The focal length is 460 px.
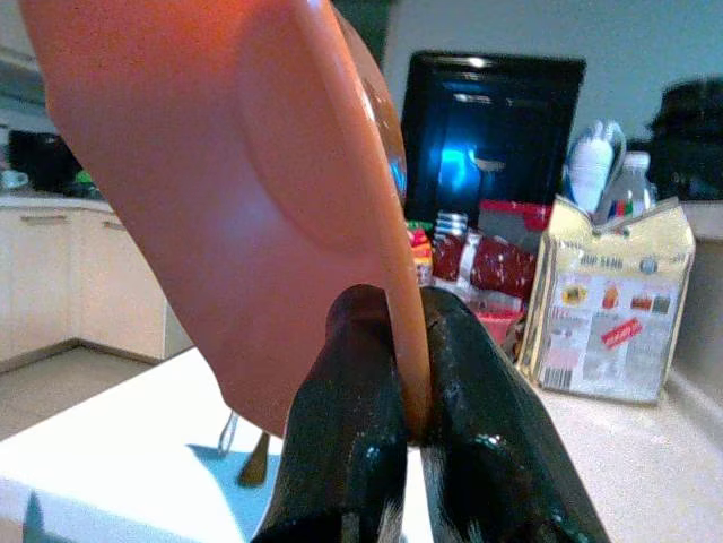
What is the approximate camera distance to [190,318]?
0.646 feet

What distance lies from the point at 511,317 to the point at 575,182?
33.5 centimetres

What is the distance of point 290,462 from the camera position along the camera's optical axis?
0.056 meters

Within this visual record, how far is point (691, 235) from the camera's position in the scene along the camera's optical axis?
1.592 ft

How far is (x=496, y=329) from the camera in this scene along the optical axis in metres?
0.513

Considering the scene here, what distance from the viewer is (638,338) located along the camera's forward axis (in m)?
0.493

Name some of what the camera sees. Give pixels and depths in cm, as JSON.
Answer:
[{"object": "plate", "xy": [249, 182], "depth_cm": 17.0}]

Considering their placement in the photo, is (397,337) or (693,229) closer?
(397,337)

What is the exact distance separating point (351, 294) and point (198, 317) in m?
0.127

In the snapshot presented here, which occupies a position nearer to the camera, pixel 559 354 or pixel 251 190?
pixel 251 190

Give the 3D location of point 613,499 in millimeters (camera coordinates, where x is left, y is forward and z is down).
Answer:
(-186, 335, 171)

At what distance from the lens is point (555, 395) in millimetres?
518

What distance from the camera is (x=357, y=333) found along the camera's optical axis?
71 millimetres

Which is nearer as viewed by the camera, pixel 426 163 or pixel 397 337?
pixel 397 337

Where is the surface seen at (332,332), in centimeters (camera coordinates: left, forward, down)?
(0.5, 7.5, 1.1)

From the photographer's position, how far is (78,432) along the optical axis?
0.335m

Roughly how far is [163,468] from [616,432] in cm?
40.3

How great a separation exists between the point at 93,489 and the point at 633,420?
0.482 metres
